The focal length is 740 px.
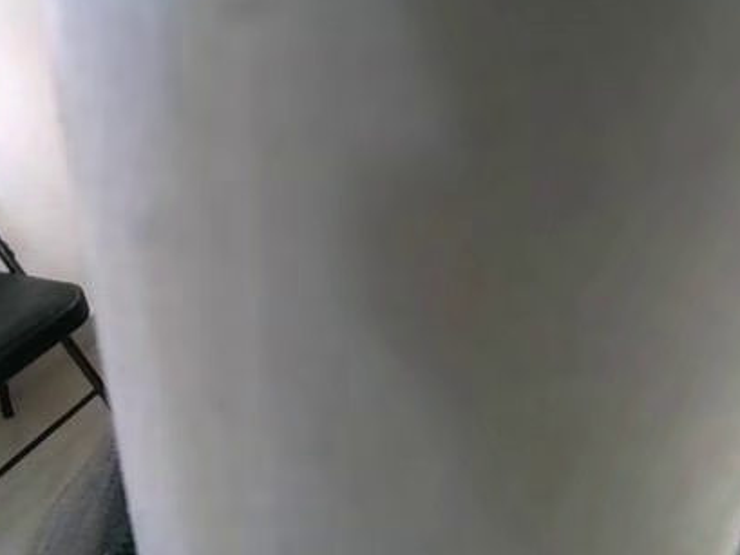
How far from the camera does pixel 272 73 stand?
46 millimetres

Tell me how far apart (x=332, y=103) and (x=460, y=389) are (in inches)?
0.85

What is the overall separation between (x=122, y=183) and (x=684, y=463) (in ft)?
0.153

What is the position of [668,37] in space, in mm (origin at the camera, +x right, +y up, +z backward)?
(18, 15, -46)

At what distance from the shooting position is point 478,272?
0.162 ft

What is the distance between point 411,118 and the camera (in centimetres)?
4.6

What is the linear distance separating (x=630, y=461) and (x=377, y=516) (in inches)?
0.75

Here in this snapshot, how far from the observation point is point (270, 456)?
55 mm

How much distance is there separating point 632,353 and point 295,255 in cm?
2.4

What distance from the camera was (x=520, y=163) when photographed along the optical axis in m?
0.047

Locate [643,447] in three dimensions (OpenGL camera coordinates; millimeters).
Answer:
(20, -12, -56)

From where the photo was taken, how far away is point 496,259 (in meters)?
0.049

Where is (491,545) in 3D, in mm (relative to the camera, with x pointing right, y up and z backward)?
(9, -20, -57)

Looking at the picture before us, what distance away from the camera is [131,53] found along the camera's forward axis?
0.048 meters

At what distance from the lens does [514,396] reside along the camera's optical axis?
5.3 centimetres

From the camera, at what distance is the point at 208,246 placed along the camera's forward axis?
0.166ft

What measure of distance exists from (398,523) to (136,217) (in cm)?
3.0
